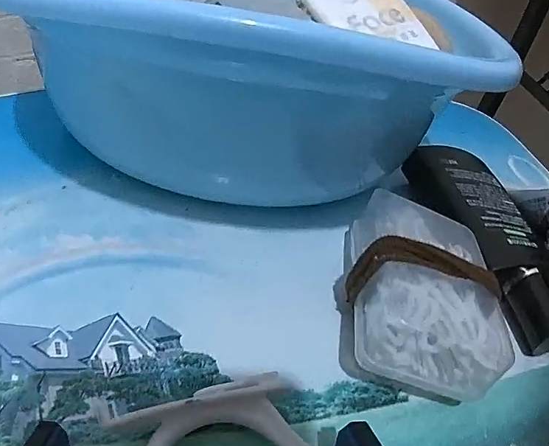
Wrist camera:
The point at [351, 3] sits 0.176 m from the camera.
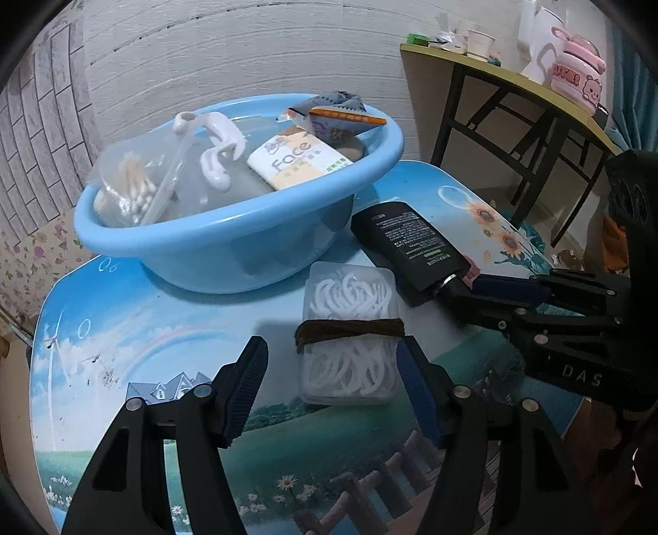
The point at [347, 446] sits 0.113 m from the camera.
